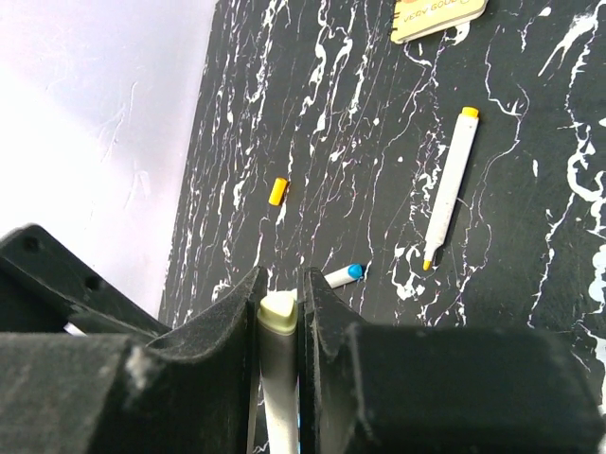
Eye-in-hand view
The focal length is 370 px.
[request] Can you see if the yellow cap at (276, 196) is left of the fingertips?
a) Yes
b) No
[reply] a)
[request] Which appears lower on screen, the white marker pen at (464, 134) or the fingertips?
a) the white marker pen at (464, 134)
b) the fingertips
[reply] b)
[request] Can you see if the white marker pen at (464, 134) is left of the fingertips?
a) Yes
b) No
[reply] b)
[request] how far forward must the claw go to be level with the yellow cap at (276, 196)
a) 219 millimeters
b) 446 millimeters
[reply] a)
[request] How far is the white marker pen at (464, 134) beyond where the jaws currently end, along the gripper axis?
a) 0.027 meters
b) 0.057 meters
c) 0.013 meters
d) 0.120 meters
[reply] d)
